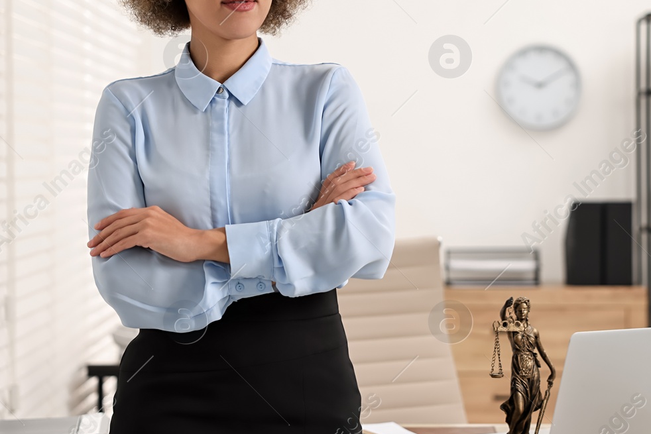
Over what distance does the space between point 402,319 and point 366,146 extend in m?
1.17

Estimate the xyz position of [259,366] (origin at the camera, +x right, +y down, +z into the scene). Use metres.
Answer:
(-0.10, 0.22, 1.31)

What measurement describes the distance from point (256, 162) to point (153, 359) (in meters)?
0.33

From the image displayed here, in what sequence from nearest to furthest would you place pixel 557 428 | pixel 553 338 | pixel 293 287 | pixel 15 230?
pixel 293 287 → pixel 557 428 → pixel 15 230 → pixel 553 338

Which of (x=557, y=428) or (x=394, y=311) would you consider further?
(x=394, y=311)

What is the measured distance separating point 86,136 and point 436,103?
1.57m

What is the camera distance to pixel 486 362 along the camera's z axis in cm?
351

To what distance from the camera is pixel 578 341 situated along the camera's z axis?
1506 millimetres

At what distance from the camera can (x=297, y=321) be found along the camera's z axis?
1.34 metres

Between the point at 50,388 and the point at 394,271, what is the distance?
1.04 m

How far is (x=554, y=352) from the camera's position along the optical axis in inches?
137

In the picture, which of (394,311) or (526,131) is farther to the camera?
(526,131)

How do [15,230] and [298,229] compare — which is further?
[15,230]

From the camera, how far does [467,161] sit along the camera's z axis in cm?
387

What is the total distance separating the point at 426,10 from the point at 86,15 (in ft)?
4.99

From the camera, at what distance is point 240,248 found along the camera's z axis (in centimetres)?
129

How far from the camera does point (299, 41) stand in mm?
3877

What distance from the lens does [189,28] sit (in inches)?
63.7

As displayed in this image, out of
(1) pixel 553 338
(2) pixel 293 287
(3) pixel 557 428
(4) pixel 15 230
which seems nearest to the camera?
(2) pixel 293 287

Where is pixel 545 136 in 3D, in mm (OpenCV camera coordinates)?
(944, -347, 3874)

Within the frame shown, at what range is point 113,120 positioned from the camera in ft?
4.57

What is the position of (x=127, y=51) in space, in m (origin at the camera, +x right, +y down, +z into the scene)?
(-0.79, -0.66, 3.57)

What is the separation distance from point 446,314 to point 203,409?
2194 mm
